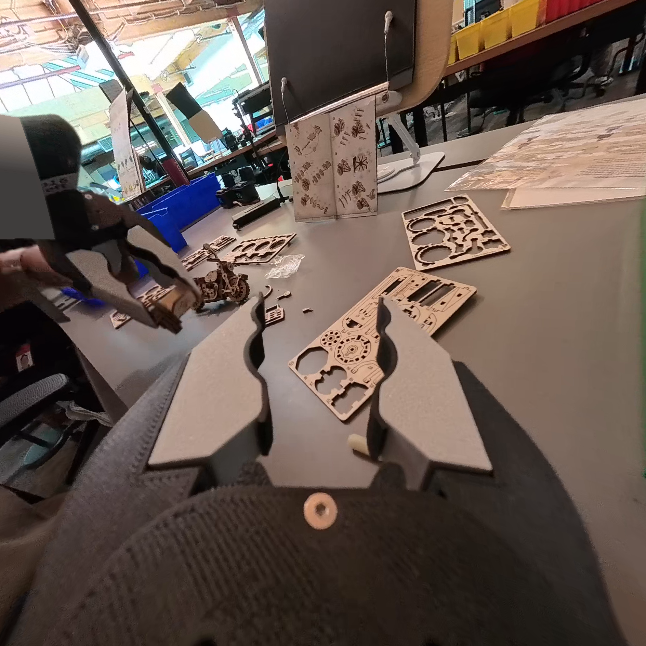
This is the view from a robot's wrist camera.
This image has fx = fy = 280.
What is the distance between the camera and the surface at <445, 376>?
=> 8.4cm.
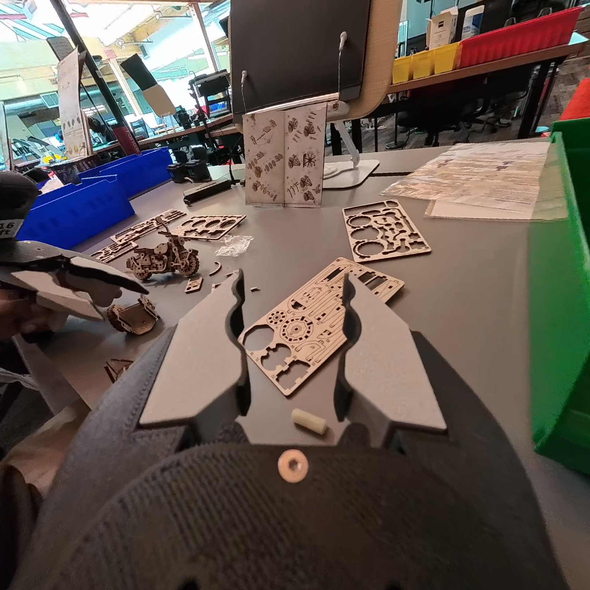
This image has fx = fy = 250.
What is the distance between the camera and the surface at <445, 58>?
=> 125.3cm.
